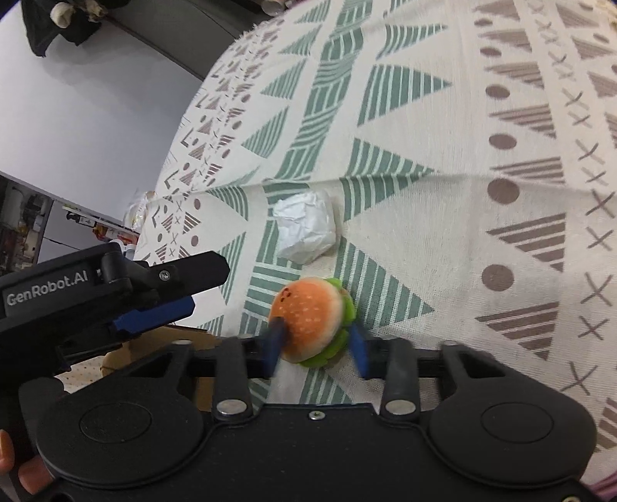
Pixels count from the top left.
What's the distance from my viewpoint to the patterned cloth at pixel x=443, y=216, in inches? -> 5.9
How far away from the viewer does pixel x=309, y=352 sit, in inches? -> 5.3
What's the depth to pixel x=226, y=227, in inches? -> 11.6
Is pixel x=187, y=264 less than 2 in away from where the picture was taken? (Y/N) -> N
